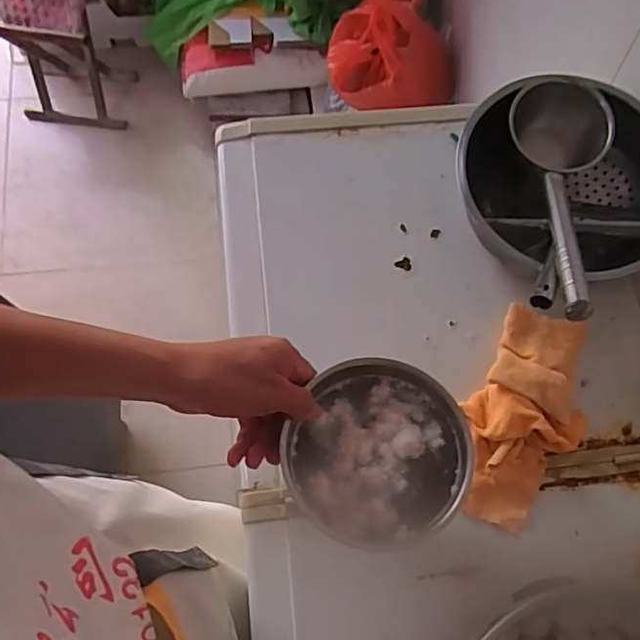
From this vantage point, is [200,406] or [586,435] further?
[586,435]

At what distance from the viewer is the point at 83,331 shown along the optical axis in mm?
431

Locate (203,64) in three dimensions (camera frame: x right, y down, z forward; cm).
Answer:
(-31.9, -70.9, 177.3)

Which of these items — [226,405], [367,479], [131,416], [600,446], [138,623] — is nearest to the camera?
[138,623]

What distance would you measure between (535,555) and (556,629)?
15.2 cm

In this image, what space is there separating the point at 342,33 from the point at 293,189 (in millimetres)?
912

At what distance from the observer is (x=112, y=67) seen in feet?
6.638

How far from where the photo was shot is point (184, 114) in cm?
194.0

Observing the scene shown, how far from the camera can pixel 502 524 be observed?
1.873 ft

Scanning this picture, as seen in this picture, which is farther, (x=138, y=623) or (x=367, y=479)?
(x=367, y=479)

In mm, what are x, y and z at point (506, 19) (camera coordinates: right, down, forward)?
(484, -753, 1529)

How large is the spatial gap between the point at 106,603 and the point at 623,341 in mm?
597

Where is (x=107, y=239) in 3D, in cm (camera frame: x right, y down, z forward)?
(-61.9, -22.3, 179.7)

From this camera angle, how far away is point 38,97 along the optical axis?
193.8 centimetres

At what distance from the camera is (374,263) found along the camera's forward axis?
27.86 inches

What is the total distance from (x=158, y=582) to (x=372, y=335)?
0.355 metres

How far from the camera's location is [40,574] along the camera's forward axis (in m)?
0.328

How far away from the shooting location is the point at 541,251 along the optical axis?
0.652 metres

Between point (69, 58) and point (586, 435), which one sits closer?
point (586, 435)

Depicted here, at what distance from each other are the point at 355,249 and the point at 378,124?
0.182m

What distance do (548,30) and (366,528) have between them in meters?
1.410

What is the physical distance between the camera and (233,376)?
43.0 centimetres

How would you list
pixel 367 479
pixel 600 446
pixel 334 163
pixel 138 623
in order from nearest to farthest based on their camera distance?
pixel 138 623 → pixel 367 479 → pixel 600 446 → pixel 334 163
